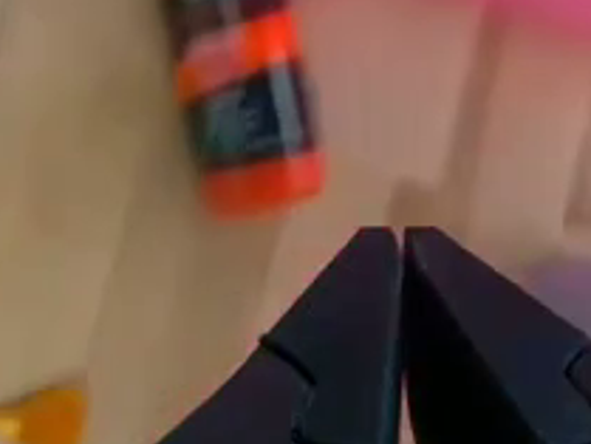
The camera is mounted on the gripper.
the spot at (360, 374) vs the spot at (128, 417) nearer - the spot at (360, 374)
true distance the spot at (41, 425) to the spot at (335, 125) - 11.3 cm
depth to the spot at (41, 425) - 25.1 cm
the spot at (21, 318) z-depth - 24.9 cm
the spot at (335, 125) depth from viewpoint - 26.4 cm
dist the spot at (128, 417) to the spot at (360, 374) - 19.9 cm
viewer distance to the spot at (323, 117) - 26.3 cm
